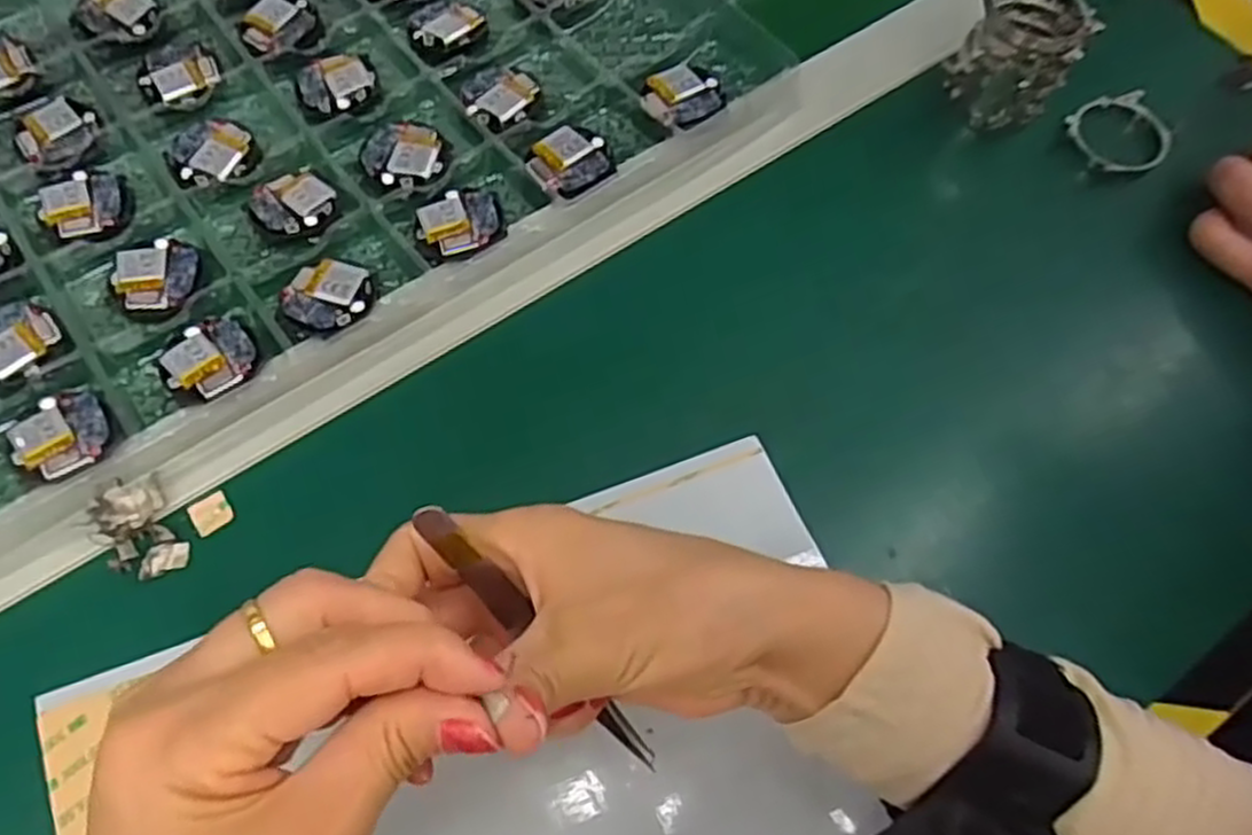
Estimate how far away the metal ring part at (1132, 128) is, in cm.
43.0
